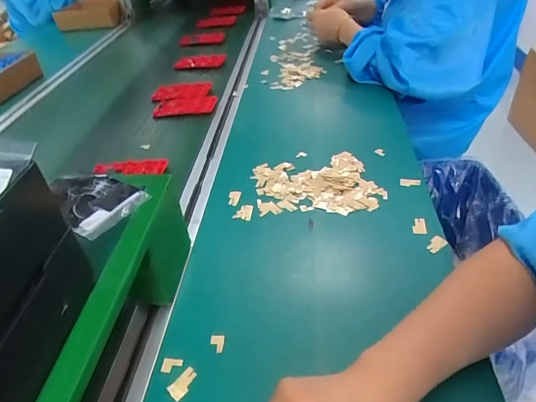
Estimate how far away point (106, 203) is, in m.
0.37
